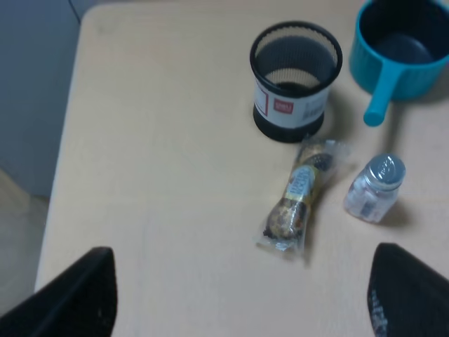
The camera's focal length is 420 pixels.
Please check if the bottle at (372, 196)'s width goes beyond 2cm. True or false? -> True.
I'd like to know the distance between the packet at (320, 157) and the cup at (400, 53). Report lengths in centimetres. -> Roughly 18.8cm.
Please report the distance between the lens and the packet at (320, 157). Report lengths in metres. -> Roughly 0.430m.
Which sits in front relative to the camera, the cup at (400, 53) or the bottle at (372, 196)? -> The bottle.
